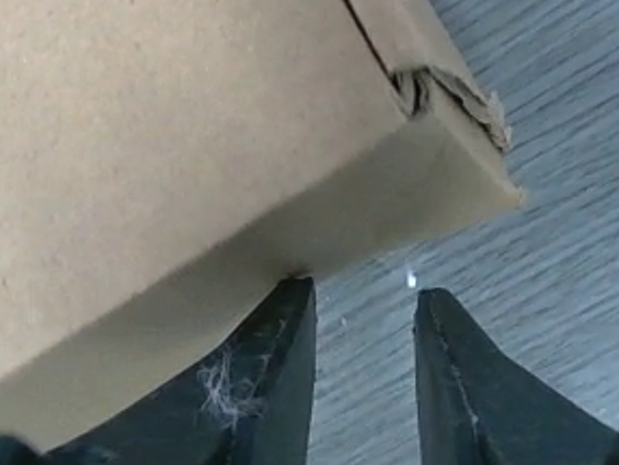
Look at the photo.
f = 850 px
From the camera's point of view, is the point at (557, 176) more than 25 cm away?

nope

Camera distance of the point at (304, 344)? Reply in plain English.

Estimated at 14.5 cm.

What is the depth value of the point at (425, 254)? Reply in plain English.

Maybe 19.0 cm.

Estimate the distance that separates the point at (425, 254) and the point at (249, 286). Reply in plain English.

roughly 4.0 cm

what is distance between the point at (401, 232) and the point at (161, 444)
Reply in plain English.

The distance is about 10.3 cm.

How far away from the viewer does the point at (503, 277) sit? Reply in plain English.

The camera is 18.6 cm from the point at (503, 277).

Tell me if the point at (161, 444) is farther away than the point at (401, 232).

nope

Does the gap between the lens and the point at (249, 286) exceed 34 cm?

nope

